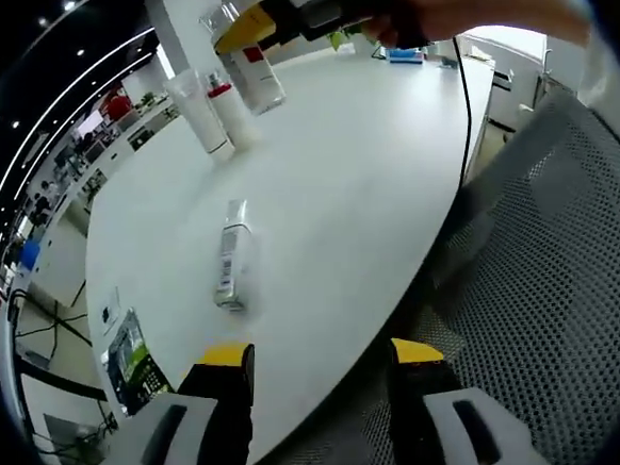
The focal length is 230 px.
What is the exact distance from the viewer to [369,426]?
113 millimetres

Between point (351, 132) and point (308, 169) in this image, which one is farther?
point (351, 132)

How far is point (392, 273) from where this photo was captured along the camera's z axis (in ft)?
0.585

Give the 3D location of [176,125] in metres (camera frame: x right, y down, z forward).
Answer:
(-0.557, -0.452, 0.740)

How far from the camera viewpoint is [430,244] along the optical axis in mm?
185

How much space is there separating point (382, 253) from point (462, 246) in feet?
0.257

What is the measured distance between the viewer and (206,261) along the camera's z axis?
0.236m

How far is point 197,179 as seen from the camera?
1.182ft

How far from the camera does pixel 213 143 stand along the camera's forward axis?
33.5 centimetres

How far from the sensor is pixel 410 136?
11.51 inches

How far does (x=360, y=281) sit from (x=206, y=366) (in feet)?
0.452

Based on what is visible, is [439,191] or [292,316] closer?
[292,316]

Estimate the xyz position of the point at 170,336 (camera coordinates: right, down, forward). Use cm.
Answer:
(-14.8, 10.8, 18.6)

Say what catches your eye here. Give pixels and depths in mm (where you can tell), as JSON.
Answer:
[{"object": "thin black cable", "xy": [468, 104]}, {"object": "table", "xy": [371, 164], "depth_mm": 269}]

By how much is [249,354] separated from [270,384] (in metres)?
0.078

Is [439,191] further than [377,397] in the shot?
Yes

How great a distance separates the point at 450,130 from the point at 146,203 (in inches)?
22.96

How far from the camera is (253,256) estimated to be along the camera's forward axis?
224 mm
